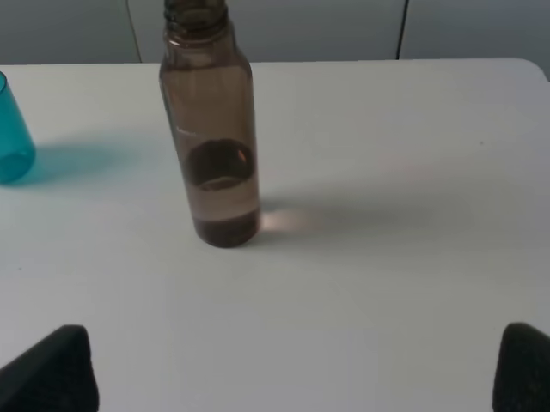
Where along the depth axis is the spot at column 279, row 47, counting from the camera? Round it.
That's 79 cm.

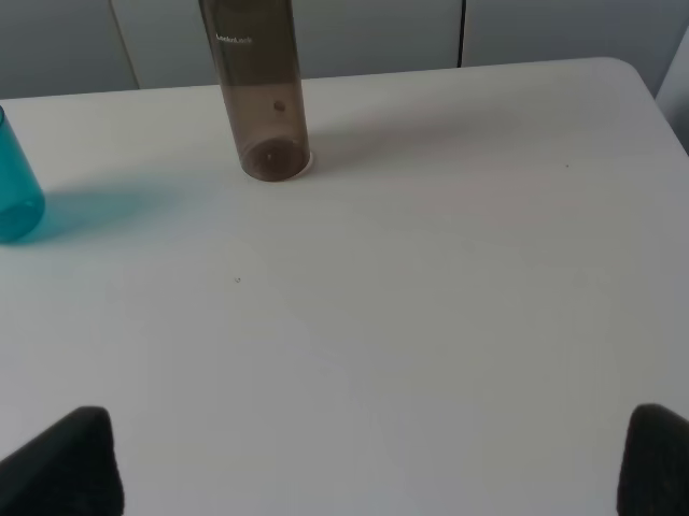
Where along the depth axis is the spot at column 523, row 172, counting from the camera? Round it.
That's 56 cm.

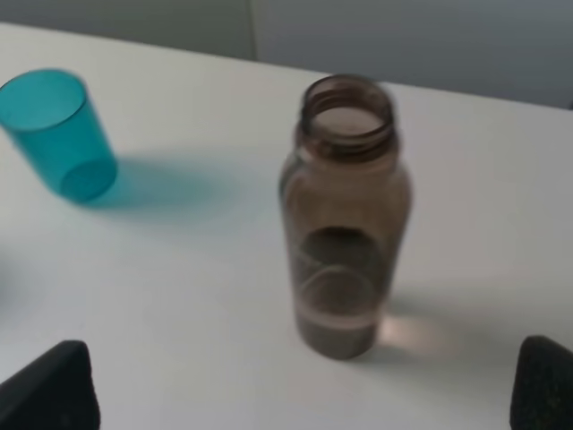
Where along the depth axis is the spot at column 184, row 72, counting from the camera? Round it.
That's 57 cm.

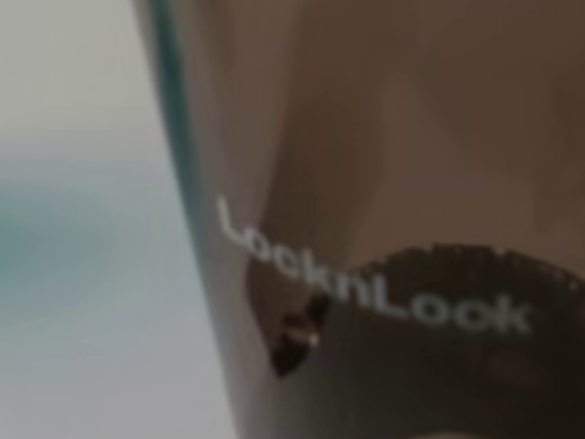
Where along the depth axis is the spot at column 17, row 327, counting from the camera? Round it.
That's 27 cm.

